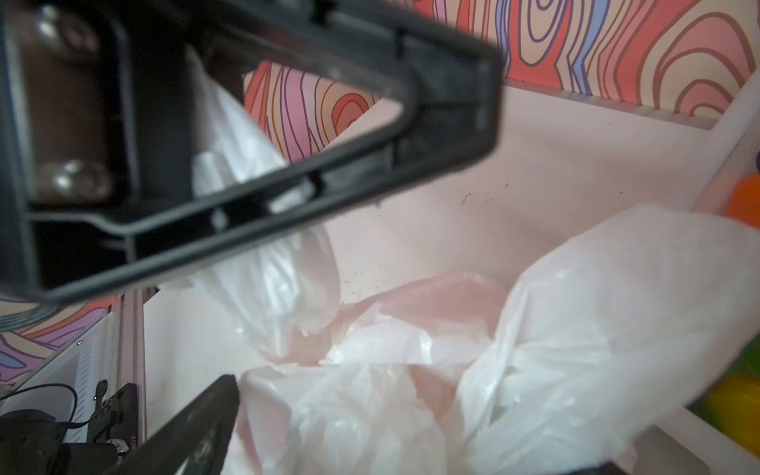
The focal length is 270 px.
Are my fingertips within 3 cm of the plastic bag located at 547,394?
Nope
